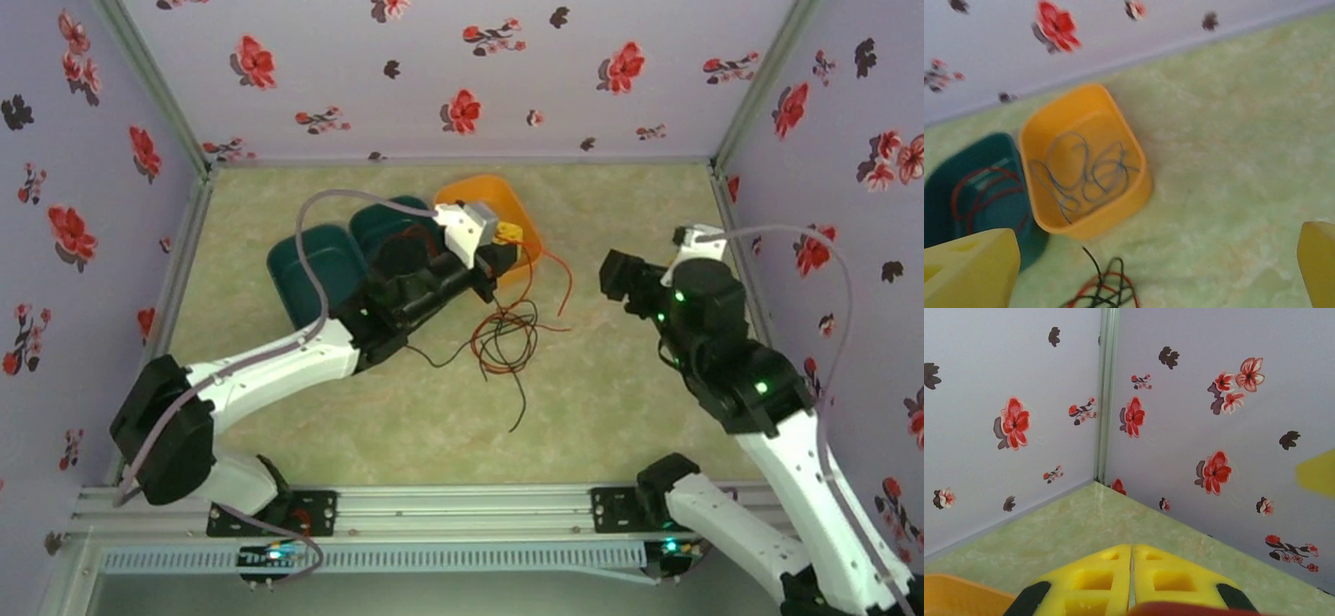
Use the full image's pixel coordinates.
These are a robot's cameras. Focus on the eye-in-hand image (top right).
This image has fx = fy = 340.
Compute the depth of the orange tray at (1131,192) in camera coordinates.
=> 0.416 meters.
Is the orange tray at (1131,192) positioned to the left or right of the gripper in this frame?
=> Left.
